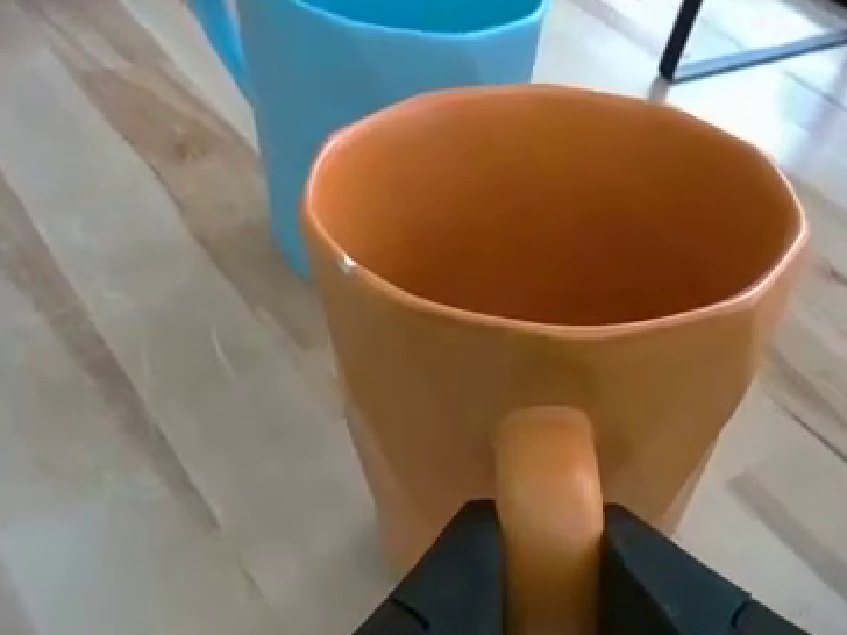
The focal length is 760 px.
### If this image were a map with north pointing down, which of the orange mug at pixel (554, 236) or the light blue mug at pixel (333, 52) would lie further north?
the orange mug

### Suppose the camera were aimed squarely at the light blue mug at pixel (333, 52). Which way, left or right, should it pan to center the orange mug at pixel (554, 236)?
right

